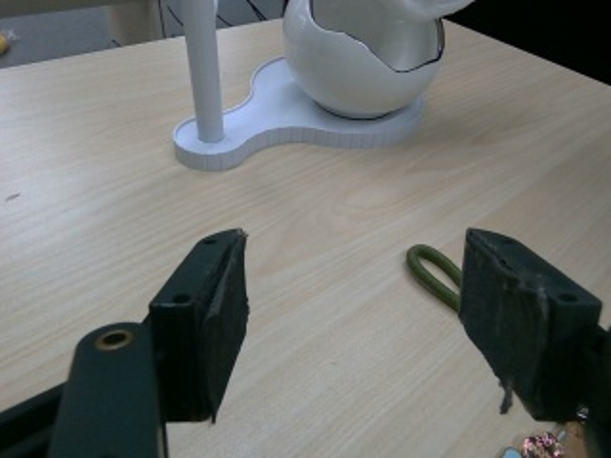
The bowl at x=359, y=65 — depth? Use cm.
roughly 29.9 cm

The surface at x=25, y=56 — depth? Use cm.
roughly 183.1 cm

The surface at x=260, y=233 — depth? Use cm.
roughly 27.1 cm

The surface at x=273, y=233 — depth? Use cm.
roughly 27.2 cm

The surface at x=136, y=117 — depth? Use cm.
roughly 36.0 cm

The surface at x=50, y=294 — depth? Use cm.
roughly 22.7 cm

